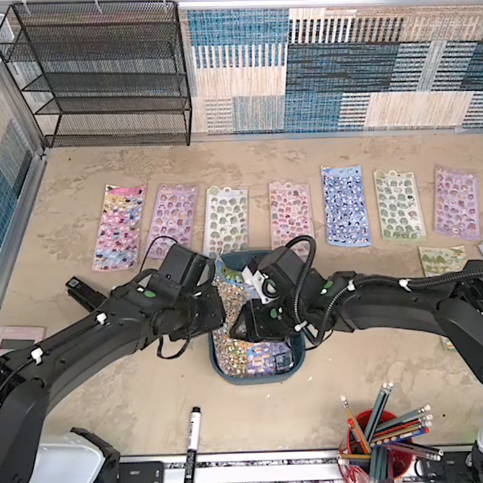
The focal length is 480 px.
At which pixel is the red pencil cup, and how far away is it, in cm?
(376, 450), 72.5 cm
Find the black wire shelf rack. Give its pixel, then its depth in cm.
(86, 73), 112.1 cm
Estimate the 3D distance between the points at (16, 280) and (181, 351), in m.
0.445
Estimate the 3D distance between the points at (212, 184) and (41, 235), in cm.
39.1
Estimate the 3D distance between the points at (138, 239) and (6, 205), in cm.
35.0
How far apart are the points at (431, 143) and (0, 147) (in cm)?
103.2
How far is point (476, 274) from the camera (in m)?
0.524
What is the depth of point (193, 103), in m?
1.171
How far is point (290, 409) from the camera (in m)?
0.822
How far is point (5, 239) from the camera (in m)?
1.104
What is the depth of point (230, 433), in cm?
80.0
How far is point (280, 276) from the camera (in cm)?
74.2
